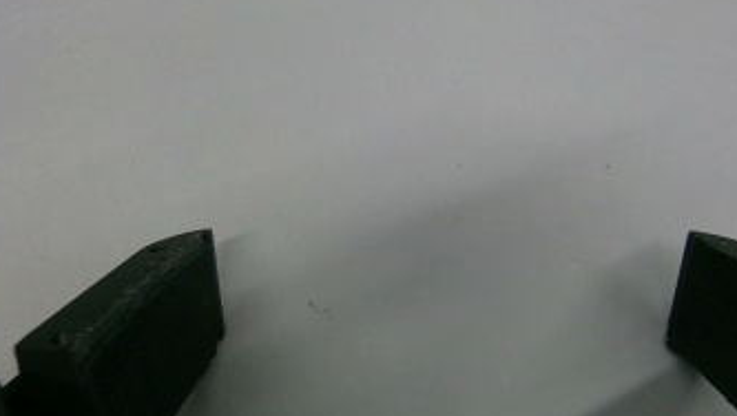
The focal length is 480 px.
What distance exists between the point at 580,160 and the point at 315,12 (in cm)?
8.9

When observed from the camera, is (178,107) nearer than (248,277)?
No

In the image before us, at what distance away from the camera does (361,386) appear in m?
0.097

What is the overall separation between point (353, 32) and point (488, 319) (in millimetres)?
91

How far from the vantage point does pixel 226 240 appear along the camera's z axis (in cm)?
11.4

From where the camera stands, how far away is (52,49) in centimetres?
14.7

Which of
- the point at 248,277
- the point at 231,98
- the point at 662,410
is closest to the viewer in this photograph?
the point at 662,410

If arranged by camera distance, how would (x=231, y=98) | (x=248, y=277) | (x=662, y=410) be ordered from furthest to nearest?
(x=231, y=98) → (x=248, y=277) → (x=662, y=410)

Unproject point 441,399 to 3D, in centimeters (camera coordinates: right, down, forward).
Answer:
(1.5, 3.8, 9.4)

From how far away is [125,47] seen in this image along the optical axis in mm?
145

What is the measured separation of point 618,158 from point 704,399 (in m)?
0.057

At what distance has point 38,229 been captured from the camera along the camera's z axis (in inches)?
4.72

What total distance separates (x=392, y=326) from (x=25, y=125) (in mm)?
113

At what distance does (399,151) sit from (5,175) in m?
0.100

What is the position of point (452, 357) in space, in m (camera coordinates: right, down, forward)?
(0.018, 0.031, 0.098)

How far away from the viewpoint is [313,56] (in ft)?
0.454

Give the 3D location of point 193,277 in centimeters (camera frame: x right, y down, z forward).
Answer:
(-2.8, 1.1, 8.1)

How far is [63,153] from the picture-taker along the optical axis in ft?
0.426

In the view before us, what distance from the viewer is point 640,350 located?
9.5cm

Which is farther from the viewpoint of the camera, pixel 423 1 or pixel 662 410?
pixel 423 1

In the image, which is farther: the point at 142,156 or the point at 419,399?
the point at 142,156

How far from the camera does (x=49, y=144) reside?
0.132m

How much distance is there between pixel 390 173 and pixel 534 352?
0.174 feet
